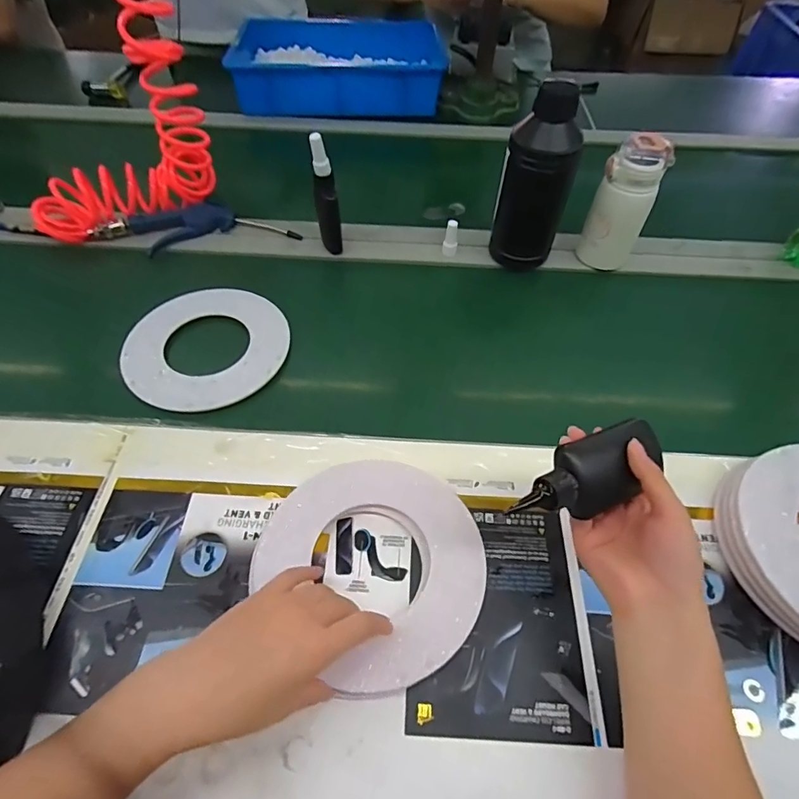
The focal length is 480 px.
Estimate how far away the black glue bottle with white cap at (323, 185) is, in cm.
64.4
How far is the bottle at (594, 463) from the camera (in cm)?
34.9
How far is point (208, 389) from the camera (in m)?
0.570
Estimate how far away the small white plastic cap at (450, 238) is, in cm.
69.0
